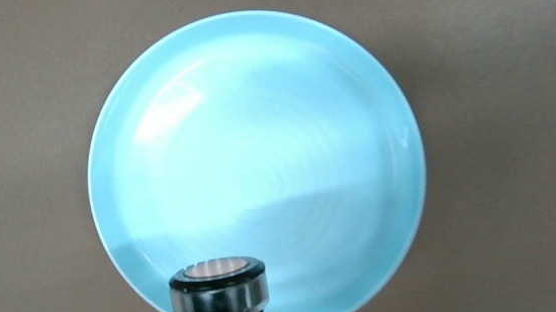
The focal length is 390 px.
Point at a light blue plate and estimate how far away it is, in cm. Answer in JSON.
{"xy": [256, 135], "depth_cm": 21.8}
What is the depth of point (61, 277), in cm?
25.2
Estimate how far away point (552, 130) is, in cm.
22.1
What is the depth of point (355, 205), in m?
0.227
